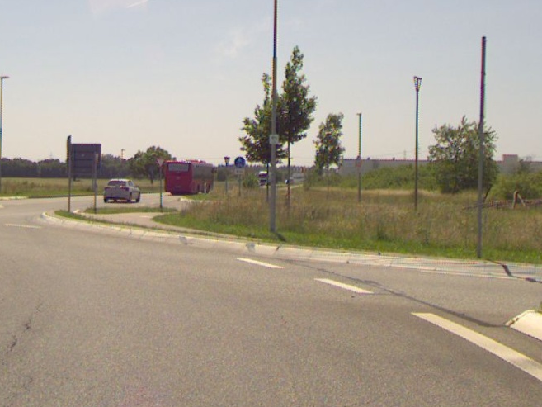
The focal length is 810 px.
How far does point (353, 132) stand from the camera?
4606 centimetres

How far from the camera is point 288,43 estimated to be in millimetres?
26034

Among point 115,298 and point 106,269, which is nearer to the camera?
point 115,298

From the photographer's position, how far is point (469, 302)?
10.1 meters

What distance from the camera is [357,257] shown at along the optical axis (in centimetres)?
1515

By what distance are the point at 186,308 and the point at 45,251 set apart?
5.53 m

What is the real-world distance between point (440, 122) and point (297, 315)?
7405cm

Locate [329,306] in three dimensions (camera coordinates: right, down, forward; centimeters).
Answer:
(62, 110, 927)

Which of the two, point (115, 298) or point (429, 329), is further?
point (115, 298)

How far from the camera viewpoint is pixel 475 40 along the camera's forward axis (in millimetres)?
15127

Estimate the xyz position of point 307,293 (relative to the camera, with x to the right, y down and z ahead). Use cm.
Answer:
(41, 105, 1013)

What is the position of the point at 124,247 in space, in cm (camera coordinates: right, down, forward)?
(-277, 79, 1498)

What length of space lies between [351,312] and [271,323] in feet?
4.10

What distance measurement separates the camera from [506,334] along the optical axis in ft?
26.5

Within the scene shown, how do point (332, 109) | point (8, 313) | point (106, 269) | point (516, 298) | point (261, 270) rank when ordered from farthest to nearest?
1. point (332, 109)
2. point (261, 270)
3. point (106, 269)
4. point (516, 298)
5. point (8, 313)

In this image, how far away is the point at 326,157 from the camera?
5964 cm

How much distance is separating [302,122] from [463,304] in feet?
54.7

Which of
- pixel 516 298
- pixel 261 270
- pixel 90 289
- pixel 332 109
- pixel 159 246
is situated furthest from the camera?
pixel 332 109

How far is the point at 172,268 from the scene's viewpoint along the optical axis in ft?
39.8

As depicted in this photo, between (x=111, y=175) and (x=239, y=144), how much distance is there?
16.4m

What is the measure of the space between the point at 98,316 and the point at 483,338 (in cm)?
354

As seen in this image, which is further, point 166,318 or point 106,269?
point 106,269

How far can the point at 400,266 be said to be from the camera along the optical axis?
13.9 m
